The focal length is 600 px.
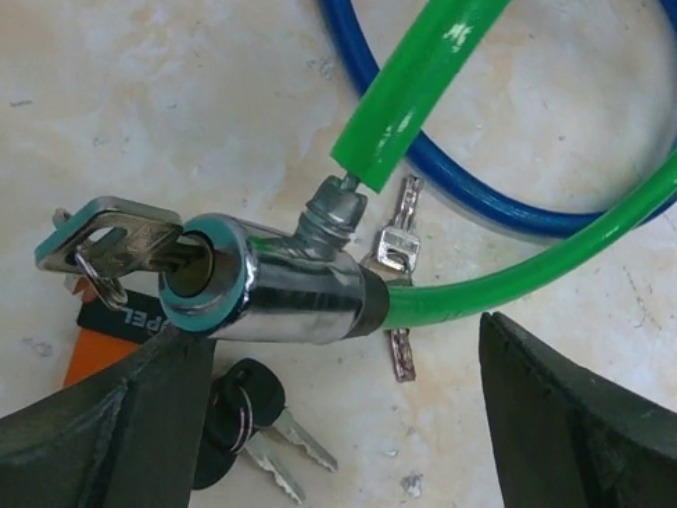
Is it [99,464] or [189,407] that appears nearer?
[99,464]

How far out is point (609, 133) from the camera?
27.7cm

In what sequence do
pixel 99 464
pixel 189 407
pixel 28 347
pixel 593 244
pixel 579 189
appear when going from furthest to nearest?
pixel 579 189, pixel 593 244, pixel 28 347, pixel 189 407, pixel 99 464

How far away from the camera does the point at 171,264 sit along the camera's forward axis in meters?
0.10

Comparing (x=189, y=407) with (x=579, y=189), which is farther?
(x=579, y=189)

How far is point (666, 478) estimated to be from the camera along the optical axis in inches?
2.36

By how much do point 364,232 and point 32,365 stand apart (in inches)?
5.15

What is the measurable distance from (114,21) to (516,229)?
0.18 meters

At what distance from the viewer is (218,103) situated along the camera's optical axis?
0.790 feet

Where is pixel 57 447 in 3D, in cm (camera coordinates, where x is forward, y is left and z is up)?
(7.3, 3.4, -2.3)

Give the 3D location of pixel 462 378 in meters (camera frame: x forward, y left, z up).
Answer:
(0.241, -0.050, -0.050)

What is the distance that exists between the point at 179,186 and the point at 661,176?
19.3 cm

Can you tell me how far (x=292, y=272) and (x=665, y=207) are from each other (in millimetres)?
224

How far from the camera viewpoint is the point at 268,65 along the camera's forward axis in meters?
0.25

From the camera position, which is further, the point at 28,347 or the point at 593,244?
the point at 593,244

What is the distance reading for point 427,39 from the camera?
0.10 m

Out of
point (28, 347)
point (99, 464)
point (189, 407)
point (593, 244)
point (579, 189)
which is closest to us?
point (99, 464)

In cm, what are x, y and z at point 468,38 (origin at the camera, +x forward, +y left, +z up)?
(10.5, -2.3, 3.8)

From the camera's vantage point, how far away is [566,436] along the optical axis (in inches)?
3.45

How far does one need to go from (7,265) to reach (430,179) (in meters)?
0.17

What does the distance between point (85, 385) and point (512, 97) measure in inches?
8.99

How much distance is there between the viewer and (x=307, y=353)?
0.23 metres

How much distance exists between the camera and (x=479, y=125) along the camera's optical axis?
0.26 meters
